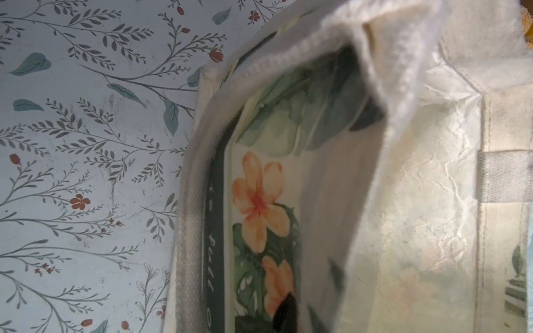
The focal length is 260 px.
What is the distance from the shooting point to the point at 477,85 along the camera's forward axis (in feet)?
0.510

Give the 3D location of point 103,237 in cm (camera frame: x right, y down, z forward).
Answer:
(-15.5, 6.4, 27.3)

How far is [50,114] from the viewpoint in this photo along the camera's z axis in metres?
0.283

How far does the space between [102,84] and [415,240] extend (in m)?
0.339

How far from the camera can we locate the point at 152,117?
298 millimetres

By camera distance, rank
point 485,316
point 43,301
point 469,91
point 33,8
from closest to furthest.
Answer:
point 469,91 < point 485,316 < point 43,301 < point 33,8

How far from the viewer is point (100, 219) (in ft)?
0.902

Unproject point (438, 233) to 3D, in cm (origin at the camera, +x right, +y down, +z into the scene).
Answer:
(14.7, 5.4, 20.0)

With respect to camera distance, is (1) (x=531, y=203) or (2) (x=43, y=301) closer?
(1) (x=531, y=203)

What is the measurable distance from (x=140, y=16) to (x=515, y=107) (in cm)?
36.9

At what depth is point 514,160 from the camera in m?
0.169

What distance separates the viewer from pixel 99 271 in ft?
0.879

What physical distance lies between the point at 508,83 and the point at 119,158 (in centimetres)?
33.9

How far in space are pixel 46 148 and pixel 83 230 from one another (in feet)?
0.265

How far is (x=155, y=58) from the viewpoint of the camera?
12.20 inches

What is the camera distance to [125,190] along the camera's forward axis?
0.928 ft

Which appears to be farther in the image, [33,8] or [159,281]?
[33,8]
